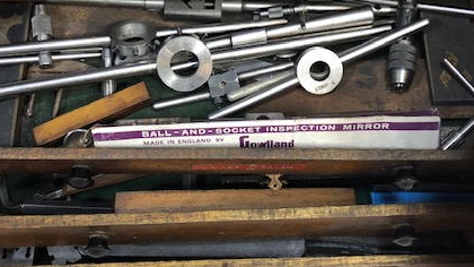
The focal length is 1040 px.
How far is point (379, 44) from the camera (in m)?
0.744
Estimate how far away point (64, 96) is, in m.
0.757
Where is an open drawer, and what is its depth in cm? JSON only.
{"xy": [357, 93], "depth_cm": 74.9}
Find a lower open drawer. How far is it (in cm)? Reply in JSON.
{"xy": [221, 241], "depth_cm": 73.1}
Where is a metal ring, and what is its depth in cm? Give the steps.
Location: (190, 49)
Endpoints: (156, 65), (211, 62)
Span in pixels = sqrt((211 - 156)^2 + (65 - 62)^2) = 55 px
Physical span: about 3.9 cm
Distance = focal length * physical span / span in pixels = 1040 * 3.9 / 55 = 73.7 cm
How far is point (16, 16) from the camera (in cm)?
77.4
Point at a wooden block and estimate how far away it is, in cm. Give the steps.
Location: (231, 199)
Endpoints: (114, 204), (353, 197)
Span in pixels = sqrt((353 - 114)^2 + (204 - 197)^2) = 239 px
Physical span: about 16.2 cm
Distance = focal length * physical span / span in pixels = 1040 * 16.2 / 239 = 70.5 cm
